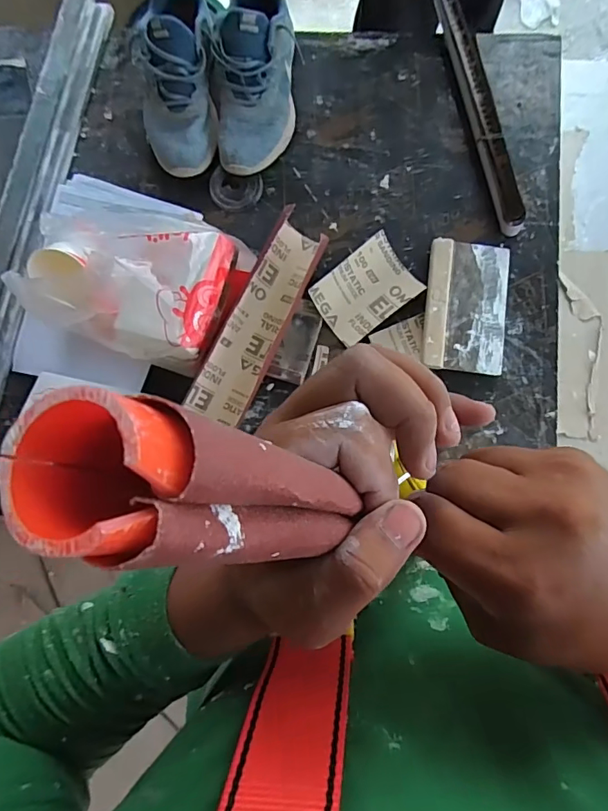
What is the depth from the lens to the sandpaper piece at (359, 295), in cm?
68.6
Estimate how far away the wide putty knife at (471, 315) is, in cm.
68.4
